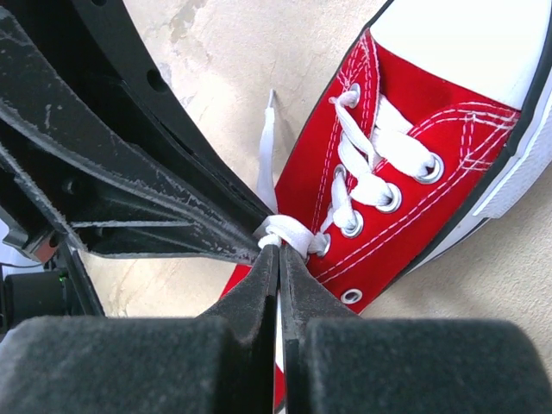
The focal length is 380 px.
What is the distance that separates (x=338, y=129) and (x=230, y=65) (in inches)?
5.37

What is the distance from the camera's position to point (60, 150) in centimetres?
11.0

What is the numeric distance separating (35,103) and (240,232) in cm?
7.7

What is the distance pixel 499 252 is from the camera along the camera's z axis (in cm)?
14.1

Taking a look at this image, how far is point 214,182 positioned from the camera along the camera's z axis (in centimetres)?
14.8

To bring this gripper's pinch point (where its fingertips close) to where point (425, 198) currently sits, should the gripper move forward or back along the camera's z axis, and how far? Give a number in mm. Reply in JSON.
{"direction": "back", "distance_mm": 32}

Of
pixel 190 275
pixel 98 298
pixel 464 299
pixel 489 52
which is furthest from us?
pixel 98 298

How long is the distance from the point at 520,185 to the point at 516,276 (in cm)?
3.8

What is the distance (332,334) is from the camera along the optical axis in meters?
0.033

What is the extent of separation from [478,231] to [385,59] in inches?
3.00

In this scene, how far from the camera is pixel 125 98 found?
130 millimetres

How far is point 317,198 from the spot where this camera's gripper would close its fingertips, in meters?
0.034

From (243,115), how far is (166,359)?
23.2 centimetres

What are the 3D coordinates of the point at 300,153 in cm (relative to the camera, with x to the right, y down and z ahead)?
(1.2, -2.5, 17.7)

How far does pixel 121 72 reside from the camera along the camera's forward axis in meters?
0.126

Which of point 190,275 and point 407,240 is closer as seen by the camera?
point 407,240

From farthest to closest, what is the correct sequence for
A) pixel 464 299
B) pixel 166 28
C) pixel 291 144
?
pixel 166 28 → pixel 291 144 → pixel 464 299

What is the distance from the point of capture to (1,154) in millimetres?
116

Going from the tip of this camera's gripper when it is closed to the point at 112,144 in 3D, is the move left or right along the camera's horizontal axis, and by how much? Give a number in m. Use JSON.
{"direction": "left", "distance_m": 0.054}

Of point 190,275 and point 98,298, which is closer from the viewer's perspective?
point 190,275

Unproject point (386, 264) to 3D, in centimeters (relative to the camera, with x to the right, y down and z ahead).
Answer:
(3.9, 2.0, 13.0)

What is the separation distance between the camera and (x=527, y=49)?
10.1 cm

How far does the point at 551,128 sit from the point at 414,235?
0.050m

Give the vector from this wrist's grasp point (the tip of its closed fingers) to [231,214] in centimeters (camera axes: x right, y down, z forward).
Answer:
(-1.9, -1.5, 0.3)

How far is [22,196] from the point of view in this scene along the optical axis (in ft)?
0.467

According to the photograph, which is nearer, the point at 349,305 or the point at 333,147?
the point at 349,305

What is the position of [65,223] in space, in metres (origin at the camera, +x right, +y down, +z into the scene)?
(-0.081, 0.006, 0.145)
